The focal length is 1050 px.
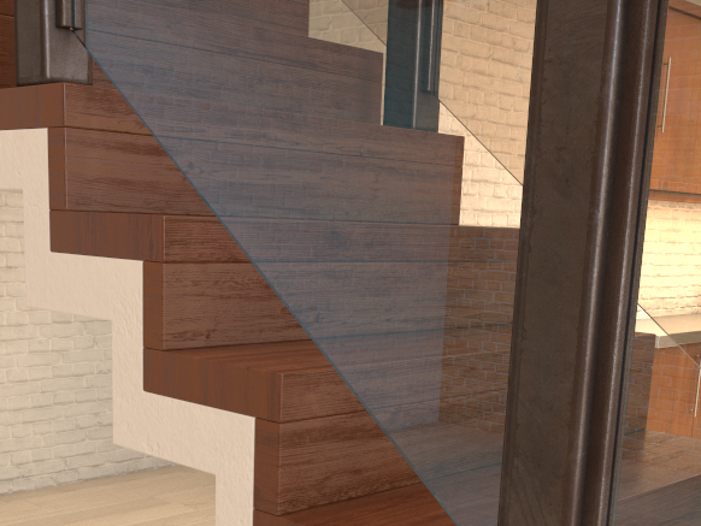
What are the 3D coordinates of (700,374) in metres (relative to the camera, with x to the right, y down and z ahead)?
(0.33, 0.11, 1.00)

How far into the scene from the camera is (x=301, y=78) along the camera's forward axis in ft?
4.52

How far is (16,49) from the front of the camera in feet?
5.83

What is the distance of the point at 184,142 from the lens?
5.06 feet

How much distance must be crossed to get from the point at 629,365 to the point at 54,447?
16.5 feet

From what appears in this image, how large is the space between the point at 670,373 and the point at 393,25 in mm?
521

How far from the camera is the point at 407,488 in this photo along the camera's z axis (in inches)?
60.0

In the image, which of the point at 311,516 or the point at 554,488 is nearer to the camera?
the point at 554,488

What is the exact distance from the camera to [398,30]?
1.27m

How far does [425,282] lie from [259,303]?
465 millimetres

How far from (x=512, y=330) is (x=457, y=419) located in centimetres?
14

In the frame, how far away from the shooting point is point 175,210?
1.83m

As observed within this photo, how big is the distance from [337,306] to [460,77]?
315 mm

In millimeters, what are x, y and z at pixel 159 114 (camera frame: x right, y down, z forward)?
(-275, -209, 1582)

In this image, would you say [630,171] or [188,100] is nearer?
[630,171]

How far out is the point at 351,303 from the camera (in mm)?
1319

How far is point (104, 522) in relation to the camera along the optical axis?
16.3 ft

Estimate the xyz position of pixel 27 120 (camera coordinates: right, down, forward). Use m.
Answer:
(-0.52, -0.22, 1.74)

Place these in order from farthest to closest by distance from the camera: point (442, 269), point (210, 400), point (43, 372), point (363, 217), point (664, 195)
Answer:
point (43, 372) → point (210, 400) → point (363, 217) → point (442, 269) → point (664, 195)

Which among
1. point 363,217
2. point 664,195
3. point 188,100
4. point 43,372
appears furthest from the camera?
point 43,372

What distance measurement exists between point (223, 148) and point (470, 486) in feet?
1.94

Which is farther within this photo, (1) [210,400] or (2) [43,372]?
(2) [43,372]

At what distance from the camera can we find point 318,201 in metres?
1.36
